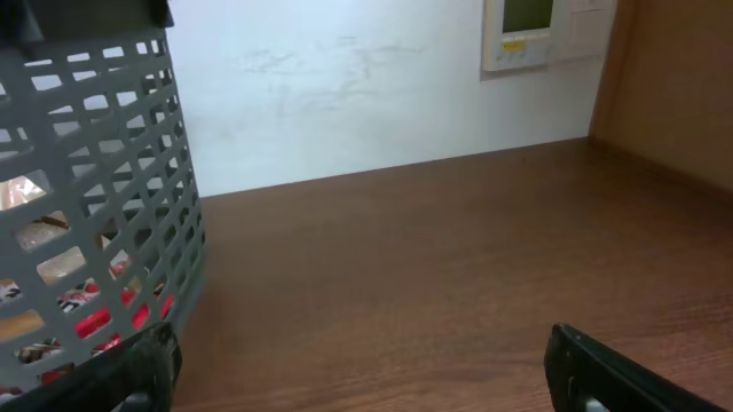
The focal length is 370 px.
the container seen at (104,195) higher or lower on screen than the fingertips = higher
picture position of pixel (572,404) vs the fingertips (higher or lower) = lower
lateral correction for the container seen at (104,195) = left
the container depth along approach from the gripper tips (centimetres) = 13.6
